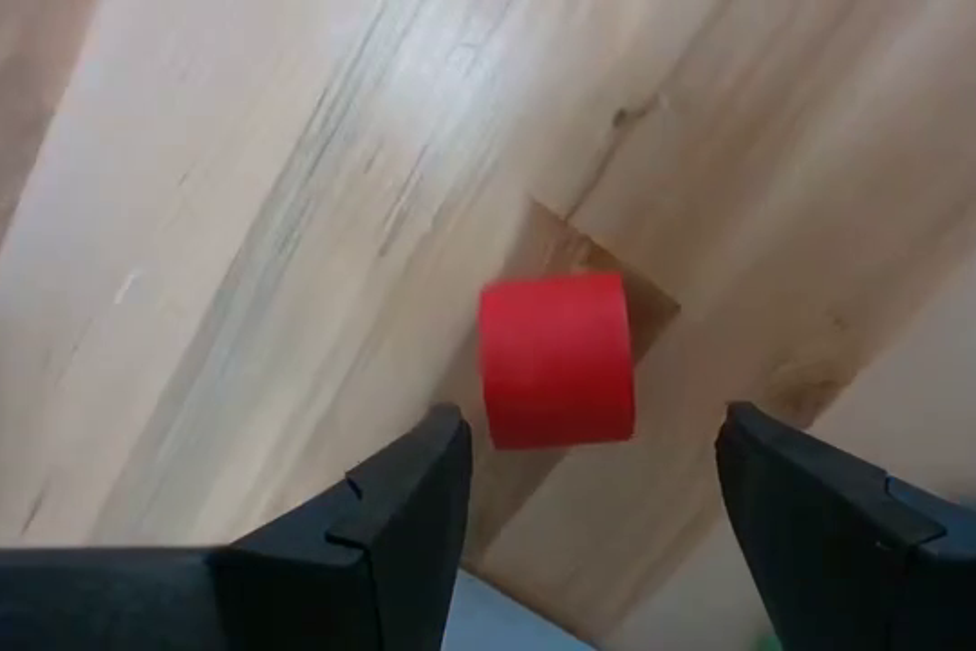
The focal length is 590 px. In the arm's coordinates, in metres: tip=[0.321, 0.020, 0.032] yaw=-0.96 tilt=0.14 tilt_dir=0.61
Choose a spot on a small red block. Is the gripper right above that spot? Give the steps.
Small red block: at (557, 358)
Going straight down, the gripper lands at: (590, 422)
Offset right in the image ≈ -0.007 m
Offset up in the image ≈ 0.013 m
Image right, in the arm's axes = (cos(yaw), sin(yaw)) = (cos(-0.96), sin(-0.96)) = (0.574, -0.819)
Image up, in the arm's axes = (-sin(yaw), cos(yaw)) = (0.819, 0.574)
Move = offset right × image right + offset up × image up = -0.007 × (0.574, -0.819) + 0.013 × (0.819, 0.574) = (0.007, 0.013) m
Target = tip + move = (0.321, 0.020) + (0.007, 0.013) = (0.328, 0.033) m
Length of the move = √(0.007² + 0.013²) = 0.015 m
Lined up (within 0.02 m)? 0.015 < 0.02, so yes
